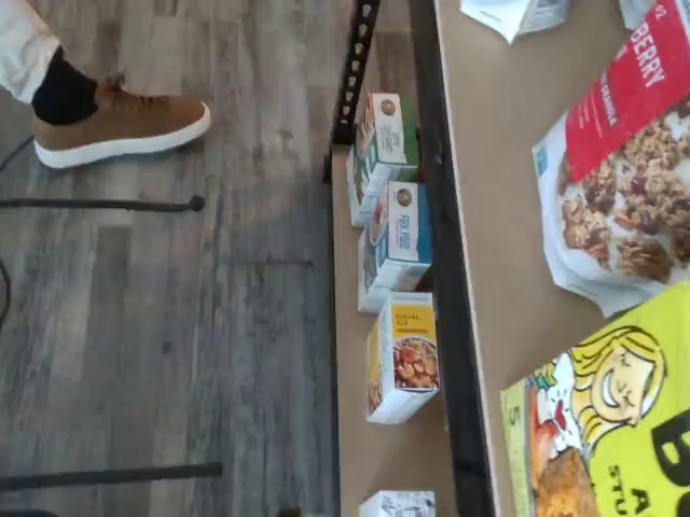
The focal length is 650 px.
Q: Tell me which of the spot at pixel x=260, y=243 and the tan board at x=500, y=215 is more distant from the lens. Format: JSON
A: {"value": "spot at pixel x=260, y=243"}
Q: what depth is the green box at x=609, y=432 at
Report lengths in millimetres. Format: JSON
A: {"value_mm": 238}
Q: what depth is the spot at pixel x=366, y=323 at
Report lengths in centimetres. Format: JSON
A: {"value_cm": 104.9}
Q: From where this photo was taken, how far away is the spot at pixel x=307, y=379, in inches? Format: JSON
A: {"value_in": 42.3}
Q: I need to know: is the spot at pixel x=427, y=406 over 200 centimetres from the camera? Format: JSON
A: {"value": false}
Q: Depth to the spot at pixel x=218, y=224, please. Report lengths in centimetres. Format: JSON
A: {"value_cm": 117.7}
